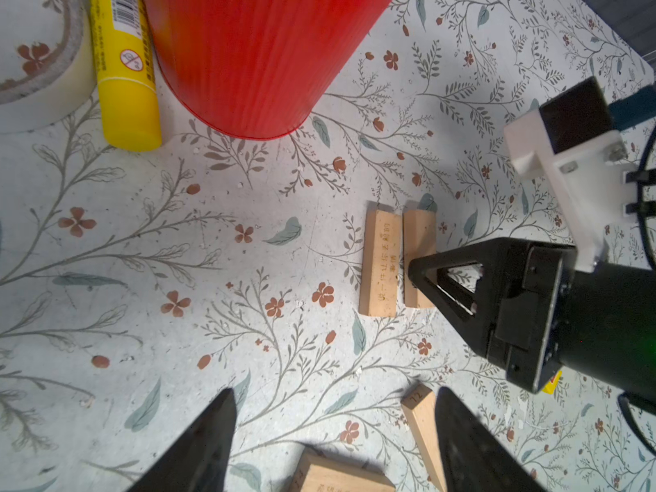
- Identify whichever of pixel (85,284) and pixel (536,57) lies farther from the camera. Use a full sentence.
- For pixel (85,284) versus pixel (536,57), the deeper object is pixel (536,57).
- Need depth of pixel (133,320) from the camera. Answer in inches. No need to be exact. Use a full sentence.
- Along the camera's viewing axis, pixel (133,320) is 6 inches out.
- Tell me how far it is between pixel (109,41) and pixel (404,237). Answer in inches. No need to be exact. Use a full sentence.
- Taking depth into account, pixel (109,41) and pixel (404,237) are 8 inches apart.
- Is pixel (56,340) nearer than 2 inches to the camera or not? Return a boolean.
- false
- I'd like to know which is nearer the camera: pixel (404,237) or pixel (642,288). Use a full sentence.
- In the depth comparison of pixel (404,237) and pixel (642,288), the closer one is pixel (642,288).
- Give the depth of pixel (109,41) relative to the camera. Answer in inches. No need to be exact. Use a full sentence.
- The estimated depth of pixel (109,41) from the camera is 5 inches.
